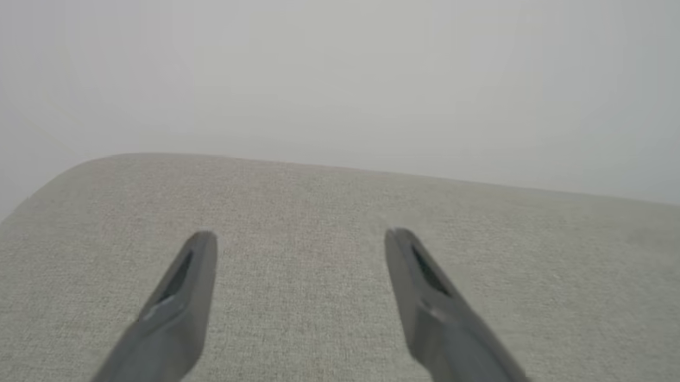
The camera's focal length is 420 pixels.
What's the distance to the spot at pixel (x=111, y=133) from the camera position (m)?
I'd say 0.577 m.

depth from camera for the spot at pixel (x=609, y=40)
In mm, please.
The camera is 576 mm from the spot at pixel (x=609, y=40).

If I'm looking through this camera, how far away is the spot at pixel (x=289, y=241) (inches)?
13.9 in or so.

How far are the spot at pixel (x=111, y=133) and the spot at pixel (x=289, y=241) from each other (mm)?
They're about 391 mm apart.

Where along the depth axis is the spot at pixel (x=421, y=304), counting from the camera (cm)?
8.4 cm.

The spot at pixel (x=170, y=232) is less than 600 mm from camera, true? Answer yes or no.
Yes

